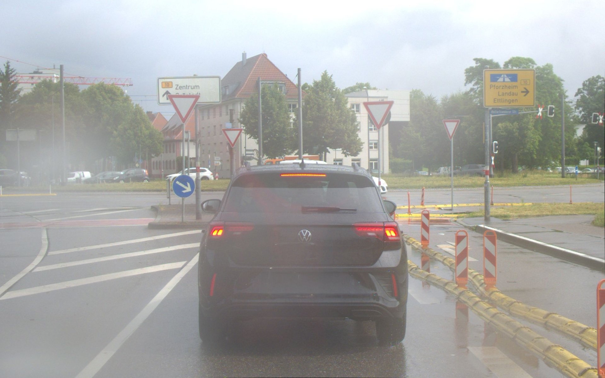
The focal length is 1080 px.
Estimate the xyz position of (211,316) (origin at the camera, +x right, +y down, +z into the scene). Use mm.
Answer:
(-700, 1029, 8539)

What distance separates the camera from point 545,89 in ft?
111

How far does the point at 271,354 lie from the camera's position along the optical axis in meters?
8.51

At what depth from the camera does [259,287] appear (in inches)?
335

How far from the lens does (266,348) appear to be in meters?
8.58

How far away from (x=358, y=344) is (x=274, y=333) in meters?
0.68

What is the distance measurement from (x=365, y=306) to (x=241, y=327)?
992 millimetres

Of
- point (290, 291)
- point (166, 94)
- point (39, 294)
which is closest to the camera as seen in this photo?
point (290, 291)

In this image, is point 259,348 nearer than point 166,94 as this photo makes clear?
Yes

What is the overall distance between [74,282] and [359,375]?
23.6 feet

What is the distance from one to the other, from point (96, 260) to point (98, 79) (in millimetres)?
13594

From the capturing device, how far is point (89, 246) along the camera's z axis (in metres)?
21.5

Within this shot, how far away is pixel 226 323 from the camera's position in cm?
860

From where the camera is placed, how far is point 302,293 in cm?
861

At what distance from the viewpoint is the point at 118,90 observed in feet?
101

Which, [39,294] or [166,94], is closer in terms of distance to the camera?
[39,294]

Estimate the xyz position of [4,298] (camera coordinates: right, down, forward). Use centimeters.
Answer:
(-355, 135, 1296)

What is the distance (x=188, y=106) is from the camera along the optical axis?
27.2 metres

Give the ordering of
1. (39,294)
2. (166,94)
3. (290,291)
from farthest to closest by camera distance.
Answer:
(166,94)
(39,294)
(290,291)

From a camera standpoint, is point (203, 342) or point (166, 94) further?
point (166, 94)

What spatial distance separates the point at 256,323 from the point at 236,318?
0.18 metres

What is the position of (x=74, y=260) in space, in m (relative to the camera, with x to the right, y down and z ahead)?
(-3.85, 1.28, 18.38)

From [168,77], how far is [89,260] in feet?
45.1
